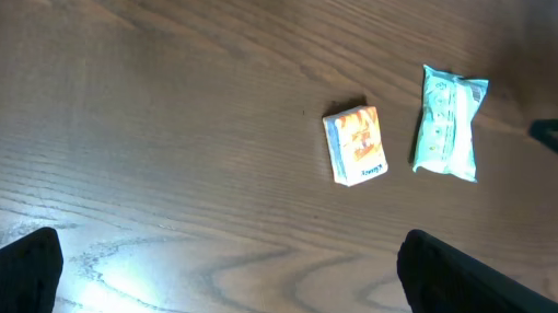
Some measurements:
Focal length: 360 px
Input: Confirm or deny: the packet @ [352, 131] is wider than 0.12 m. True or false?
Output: false
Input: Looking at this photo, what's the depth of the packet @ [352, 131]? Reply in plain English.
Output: The distance from the camera to the packet @ [352, 131] is 0.363 m.
